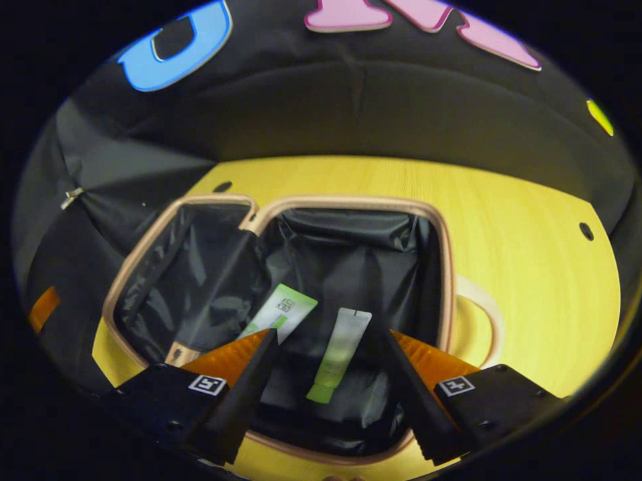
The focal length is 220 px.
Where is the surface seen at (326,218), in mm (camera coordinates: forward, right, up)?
(269, 6, 32)

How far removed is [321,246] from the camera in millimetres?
293

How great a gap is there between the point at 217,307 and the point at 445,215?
1.137 feet

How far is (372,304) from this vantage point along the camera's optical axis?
0.226 metres

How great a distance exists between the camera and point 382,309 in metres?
0.219

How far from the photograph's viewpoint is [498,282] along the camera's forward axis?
8.12 inches

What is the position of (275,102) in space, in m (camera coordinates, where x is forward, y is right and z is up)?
(0.301, -0.083, 0.279)

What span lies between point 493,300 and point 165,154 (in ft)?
2.506

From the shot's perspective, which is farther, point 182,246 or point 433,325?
point 182,246

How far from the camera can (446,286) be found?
160mm

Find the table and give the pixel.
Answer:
[532, 266]

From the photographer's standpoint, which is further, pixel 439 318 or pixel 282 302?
pixel 282 302

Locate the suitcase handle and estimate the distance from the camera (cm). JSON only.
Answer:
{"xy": [497, 321], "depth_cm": 14.0}

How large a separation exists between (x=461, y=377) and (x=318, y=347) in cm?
17.0

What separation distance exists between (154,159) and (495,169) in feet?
2.790

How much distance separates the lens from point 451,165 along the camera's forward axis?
14.27 inches

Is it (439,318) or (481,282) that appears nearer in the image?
(439,318)

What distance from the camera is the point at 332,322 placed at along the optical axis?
0.221 meters

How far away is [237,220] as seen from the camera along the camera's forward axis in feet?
0.940
